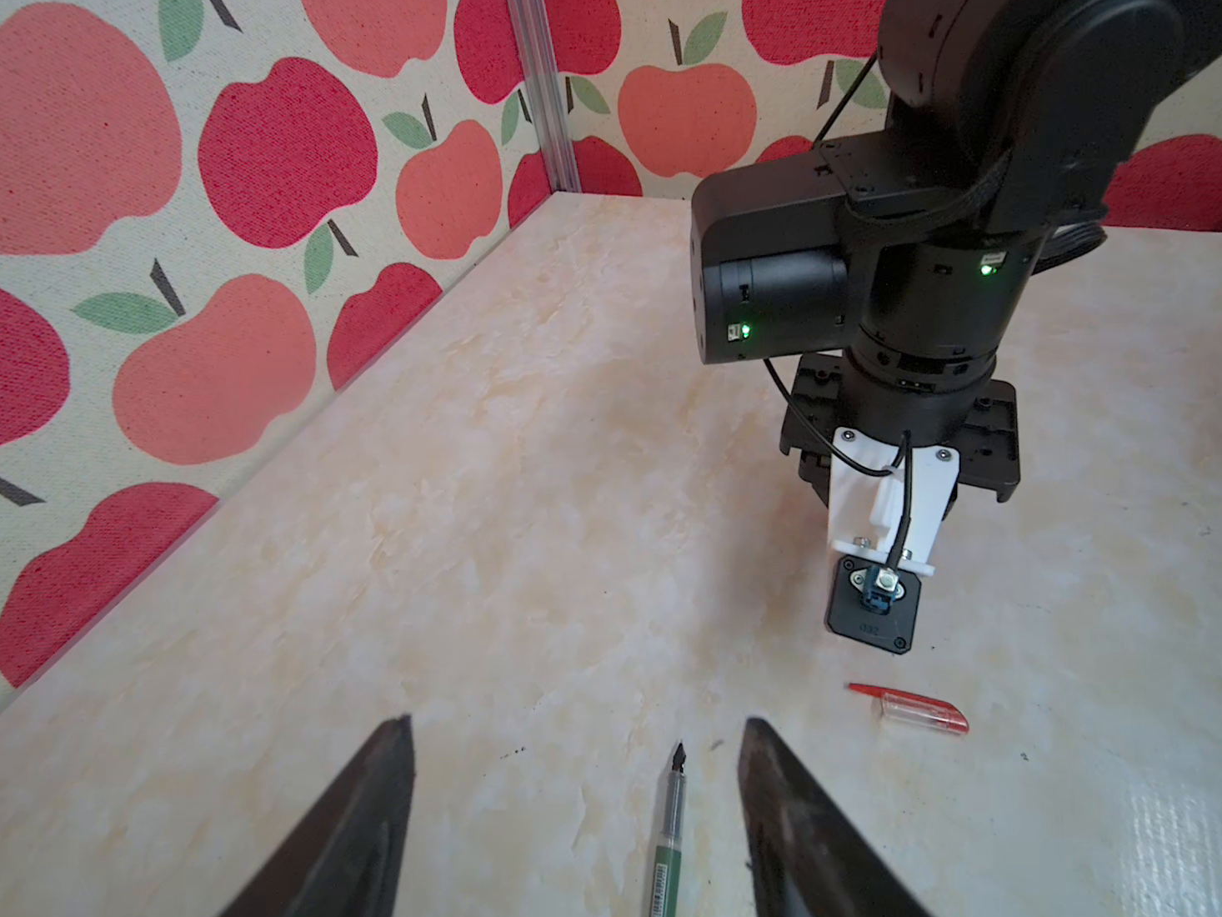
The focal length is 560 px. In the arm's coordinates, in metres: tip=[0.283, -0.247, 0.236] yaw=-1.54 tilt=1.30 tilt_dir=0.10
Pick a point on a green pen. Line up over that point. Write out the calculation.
Green pen: pixel (666, 837)
Where the gripper would land: below the picture
Gap right in the picture ~ -0.009 m
Gap up in the picture ~ 0.036 m
Picture right, in the arm's axes = (cos(yaw), sin(yaw)) = (cos(-1.54), sin(-1.54)) = (0.031, -1.000)
Picture up, in the arm's axes = (-sin(yaw), cos(yaw)) = (1.000, 0.031)
Move = gap right * picture right + gap up * picture up = -0.009 * (0.031, -1.000) + 0.036 * (1.000, 0.031) = (0.036, 0.010) m
New position = tip + move = (0.283, -0.247) + (0.036, 0.010) = (0.319, -0.237) m
Distance to move = sqrt(0.036**2 + 0.010**2) = 0.037 m
Lined up before the move (within 0.02 m)? 0.037 >= 0.02, so no
